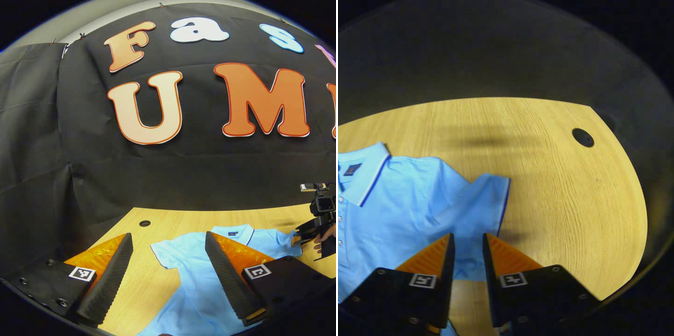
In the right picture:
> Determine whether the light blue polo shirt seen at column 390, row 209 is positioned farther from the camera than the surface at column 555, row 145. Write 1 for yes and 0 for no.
0
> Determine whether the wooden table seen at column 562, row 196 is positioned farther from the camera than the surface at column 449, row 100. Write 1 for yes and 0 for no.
0
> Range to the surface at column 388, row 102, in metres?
0.218 m, roughly.
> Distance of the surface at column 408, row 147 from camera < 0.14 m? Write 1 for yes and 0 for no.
0
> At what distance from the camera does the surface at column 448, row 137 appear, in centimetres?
I'd say 21.7 cm.
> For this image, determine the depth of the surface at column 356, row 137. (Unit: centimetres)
Roughly 18.9 cm.
